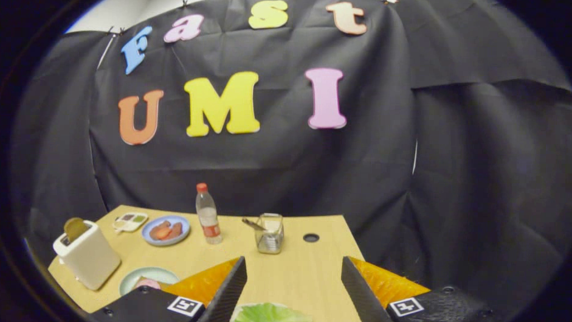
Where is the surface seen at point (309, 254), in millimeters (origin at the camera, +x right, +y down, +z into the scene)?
(66, 315, 512)

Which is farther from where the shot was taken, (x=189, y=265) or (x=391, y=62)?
(x=391, y=62)

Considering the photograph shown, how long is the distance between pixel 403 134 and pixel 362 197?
395 millimetres

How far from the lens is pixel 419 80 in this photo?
2.087 feet

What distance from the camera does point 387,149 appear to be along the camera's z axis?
80.3cm

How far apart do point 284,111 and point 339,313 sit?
2.681 ft

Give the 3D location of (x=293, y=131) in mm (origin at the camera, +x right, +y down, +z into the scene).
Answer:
(30, -142, 820)

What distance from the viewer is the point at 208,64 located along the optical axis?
0.754 m

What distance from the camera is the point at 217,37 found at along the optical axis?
0.716 m

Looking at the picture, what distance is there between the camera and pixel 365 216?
2.910 feet

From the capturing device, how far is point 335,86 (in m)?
0.763

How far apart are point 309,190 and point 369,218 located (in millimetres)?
362

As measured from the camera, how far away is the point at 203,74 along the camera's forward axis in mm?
768

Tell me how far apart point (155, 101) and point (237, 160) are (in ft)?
1.900

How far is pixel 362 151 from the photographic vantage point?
82.9cm

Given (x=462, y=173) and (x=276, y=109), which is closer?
(x=462, y=173)
